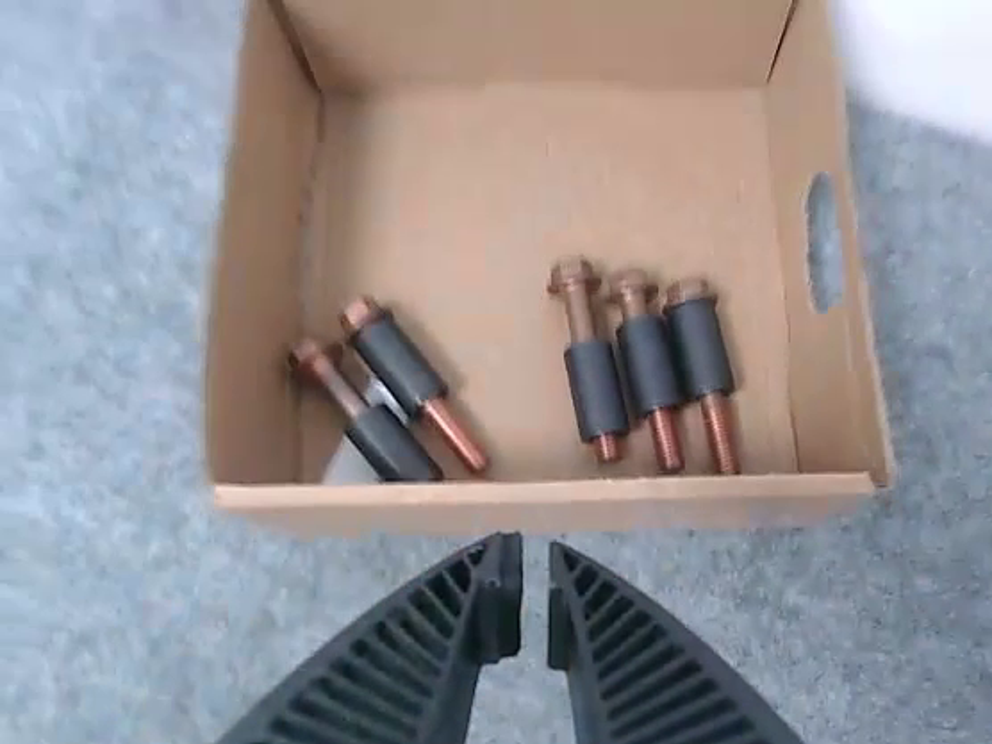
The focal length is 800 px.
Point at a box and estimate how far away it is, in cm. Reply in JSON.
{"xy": [430, 147], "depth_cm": 32.3}
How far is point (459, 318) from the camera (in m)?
0.305
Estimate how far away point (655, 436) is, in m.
0.286
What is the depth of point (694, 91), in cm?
33.2
